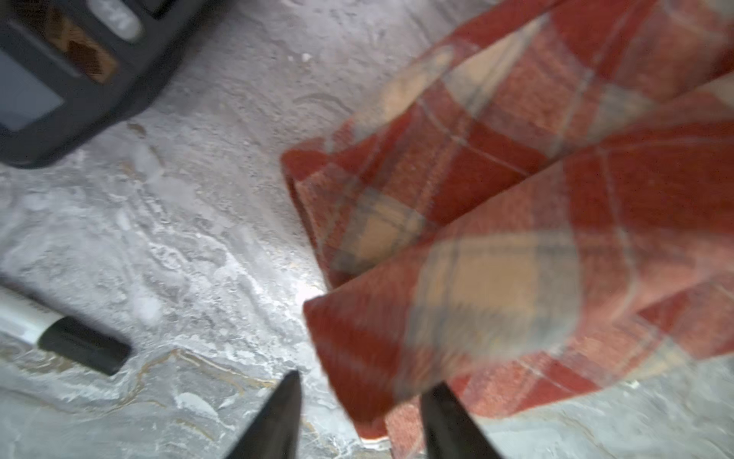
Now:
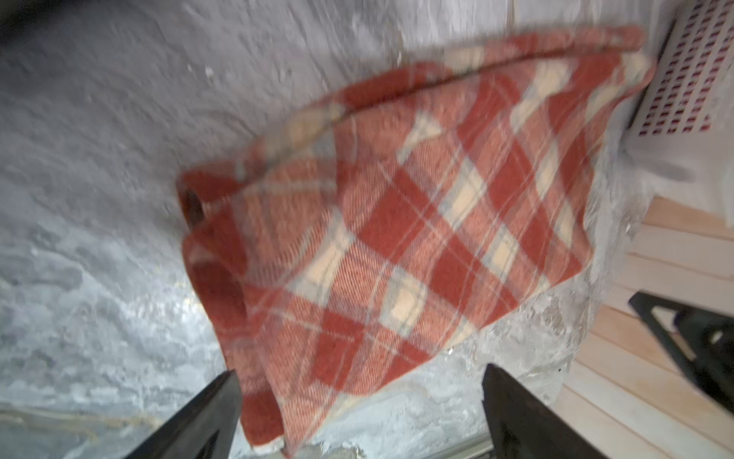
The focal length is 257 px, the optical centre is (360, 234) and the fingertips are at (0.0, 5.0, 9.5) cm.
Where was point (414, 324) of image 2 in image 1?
[571, 340]
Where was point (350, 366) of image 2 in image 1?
[468, 378]
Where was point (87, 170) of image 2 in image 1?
[224, 166]
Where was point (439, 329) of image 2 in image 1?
[616, 351]
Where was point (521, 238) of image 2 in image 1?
out of view
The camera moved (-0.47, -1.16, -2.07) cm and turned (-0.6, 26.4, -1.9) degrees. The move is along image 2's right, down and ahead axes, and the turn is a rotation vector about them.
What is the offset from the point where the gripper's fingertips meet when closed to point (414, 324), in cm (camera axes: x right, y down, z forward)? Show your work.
Match in image 1: (571, 340)
Lens distortion: small
Without the rotation = (571, 340) rotated by (0.6, -26.4, 1.9) degrees = (416, 319)
Shift in y = 319 - 324 = -5 px, too small to triangulate
Depth ~ 20.1 cm
Right of the camera ~ 4.2 cm
Down from the camera ~ 6.6 cm
From the fingertips = (right, down, depth) - fingertips = (4.2, 6.6, 20.1) - (0.0, 5.0, 9.5) = (4.2, 1.6, 10.6) cm
Between the fingers? no
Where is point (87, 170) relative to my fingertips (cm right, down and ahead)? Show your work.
Match in image 1: (224, 166)
Lens distortion: small
Without the rotation = (224, 166) rotated by (0.6, -26.4, 1.9) degrees = (6, 118)
Shift in x = 6 - 87 = -81 px
Pixels from centre = 6 - 360 = -354 px
Depth = (focal length * move right - pixels from centre * move ahead) / shift = (257 * (-0.47) - (-354) * (-2.07)) / (-81) = (-120.79 - 732.78) / (-81) = -853.57 / (-81) = 10.5 cm
Right of the camera = (x - centre x) * depth / focal length = (87 - 360) * 10.5 / 257 = -11.2 cm
Down from the camera = (y - centre y) * depth / focal length = (170 - 234) * 10.5 / 257 = -2.6 cm
From the fingertips = (right, down, depth) - fingertips = (-11.2, -2.6, 10.5) - (0.0, 5.0, 9.5) = (-11.2, -7.6, 1.0) cm
Between the fingers? no
